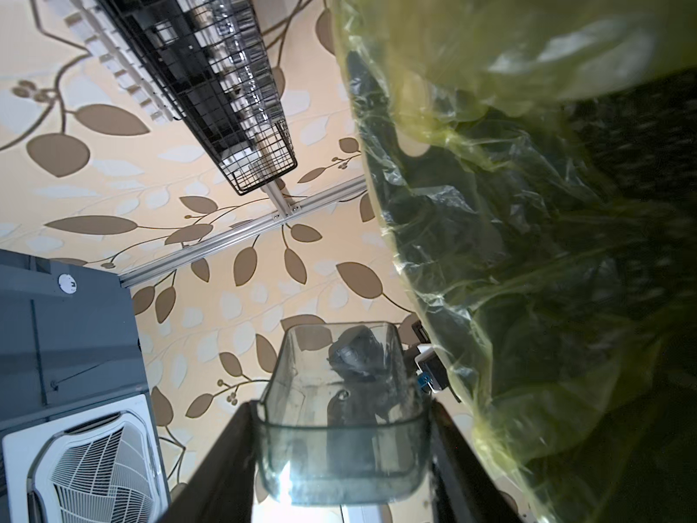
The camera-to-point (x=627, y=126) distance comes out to 7 inches.
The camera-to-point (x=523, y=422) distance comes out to 5 inches.
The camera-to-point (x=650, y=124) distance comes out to 7 inches.
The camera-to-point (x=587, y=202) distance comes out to 6 inches.
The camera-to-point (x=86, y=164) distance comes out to 19 inches.
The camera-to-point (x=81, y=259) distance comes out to 28 inches.
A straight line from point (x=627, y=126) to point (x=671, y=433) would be 6 inches long.
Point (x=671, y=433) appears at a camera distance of 4 inches.
